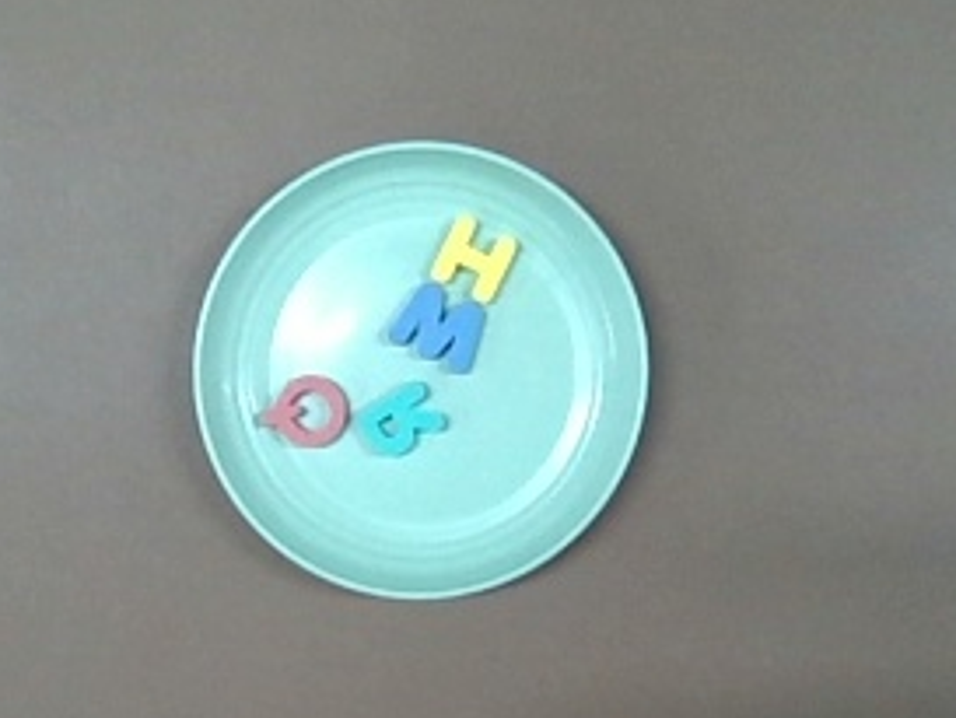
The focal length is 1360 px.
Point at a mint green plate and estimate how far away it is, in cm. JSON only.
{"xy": [492, 495], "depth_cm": 62.1}
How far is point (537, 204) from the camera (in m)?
0.593
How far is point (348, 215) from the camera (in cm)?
60.7
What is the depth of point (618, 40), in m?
0.600
